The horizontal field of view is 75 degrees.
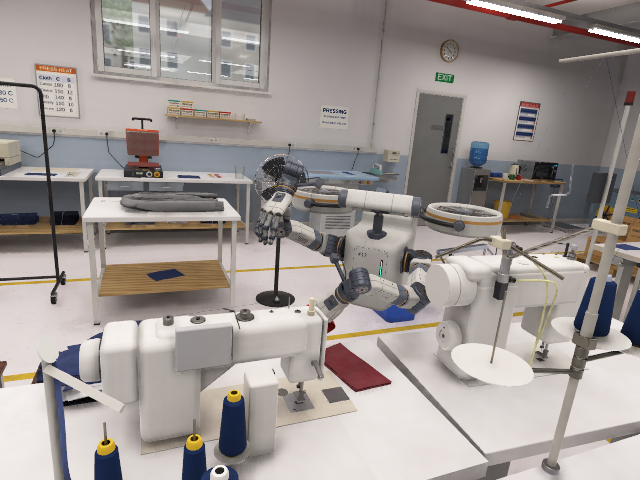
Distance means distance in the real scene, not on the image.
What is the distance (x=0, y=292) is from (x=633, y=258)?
180.00 inches

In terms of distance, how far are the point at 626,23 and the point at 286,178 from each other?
21.465ft

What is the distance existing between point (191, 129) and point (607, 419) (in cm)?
492.4

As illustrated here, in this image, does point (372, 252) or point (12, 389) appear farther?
point (372, 252)

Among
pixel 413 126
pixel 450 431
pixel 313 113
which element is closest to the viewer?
pixel 450 431

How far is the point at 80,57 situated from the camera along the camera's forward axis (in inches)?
175.29

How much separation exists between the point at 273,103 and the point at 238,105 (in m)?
0.448

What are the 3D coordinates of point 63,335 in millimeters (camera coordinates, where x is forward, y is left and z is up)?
(2700, 1652, -615)

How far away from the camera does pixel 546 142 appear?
7.201m

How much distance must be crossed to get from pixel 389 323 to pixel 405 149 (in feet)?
11.992

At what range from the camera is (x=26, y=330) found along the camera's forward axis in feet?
8.938

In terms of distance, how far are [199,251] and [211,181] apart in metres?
0.781

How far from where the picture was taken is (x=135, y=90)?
4723 millimetres

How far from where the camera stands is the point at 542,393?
1.162 meters

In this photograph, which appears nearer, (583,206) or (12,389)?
(12,389)

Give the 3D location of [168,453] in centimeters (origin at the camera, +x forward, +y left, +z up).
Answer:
(85.5, 30.9, -43.5)

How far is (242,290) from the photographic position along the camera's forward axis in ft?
11.933

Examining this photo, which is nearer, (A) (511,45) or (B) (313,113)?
(B) (313,113)

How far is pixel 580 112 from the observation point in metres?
7.302

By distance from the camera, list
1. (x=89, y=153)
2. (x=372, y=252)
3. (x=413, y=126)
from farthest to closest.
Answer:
(x=413, y=126), (x=89, y=153), (x=372, y=252)

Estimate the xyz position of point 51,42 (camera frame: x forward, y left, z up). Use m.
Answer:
(4.327, 2.771, 2.038)

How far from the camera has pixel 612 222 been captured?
0.749 metres

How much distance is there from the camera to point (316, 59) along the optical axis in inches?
211.57
